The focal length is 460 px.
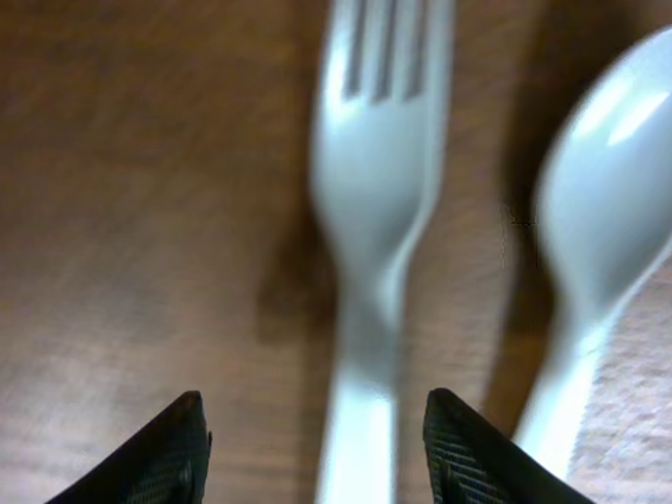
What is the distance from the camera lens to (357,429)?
0.117 m

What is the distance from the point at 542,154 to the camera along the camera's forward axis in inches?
3.95

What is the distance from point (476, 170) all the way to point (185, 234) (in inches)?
2.65

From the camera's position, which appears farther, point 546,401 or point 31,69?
point 546,401

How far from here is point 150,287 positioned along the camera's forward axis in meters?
0.108

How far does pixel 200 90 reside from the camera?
3.74 inches

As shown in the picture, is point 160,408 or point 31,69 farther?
point 160,408

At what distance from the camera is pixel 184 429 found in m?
0.078

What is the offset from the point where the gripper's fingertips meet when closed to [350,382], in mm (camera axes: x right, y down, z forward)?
(8, -1, 20)

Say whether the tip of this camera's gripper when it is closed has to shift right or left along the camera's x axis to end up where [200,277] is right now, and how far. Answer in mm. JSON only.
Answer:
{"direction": "left", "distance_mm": 28}

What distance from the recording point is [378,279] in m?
0.108

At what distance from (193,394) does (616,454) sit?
113 mm

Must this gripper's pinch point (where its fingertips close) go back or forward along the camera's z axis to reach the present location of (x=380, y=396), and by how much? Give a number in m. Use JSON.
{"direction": "forward", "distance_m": 0.022}

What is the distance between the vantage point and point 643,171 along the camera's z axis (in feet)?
0.315

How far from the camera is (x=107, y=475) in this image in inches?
2.37

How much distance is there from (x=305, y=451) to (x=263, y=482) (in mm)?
16

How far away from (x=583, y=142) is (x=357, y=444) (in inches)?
3.47

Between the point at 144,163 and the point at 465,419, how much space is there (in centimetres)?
8.3

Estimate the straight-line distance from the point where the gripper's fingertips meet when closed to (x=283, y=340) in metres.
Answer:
0.023

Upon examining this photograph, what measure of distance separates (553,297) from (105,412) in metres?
0.118

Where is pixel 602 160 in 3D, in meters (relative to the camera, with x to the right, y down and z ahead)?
(0.055, -0.019, 0.094)

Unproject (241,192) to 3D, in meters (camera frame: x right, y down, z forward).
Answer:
(-0.021, -0.013, 0.101)

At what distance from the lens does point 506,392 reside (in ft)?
0.386

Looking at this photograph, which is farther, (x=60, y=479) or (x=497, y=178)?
(x=60, y=479)

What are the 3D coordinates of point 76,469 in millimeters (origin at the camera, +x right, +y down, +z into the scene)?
(-72, 60, 122)
